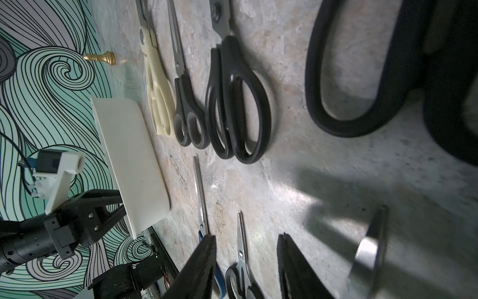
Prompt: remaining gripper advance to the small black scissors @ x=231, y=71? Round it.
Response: ~4 cm.

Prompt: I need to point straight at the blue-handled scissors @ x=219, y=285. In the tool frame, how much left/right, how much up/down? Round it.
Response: 3 cm to the left, then 15 cm down.

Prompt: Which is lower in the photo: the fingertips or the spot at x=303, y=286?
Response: The spot at x=303, y=286.

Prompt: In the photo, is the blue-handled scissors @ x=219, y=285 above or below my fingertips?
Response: Below.

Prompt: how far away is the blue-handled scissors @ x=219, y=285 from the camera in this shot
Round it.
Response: ~21 cm.

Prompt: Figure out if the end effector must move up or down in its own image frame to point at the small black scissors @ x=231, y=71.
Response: Up.

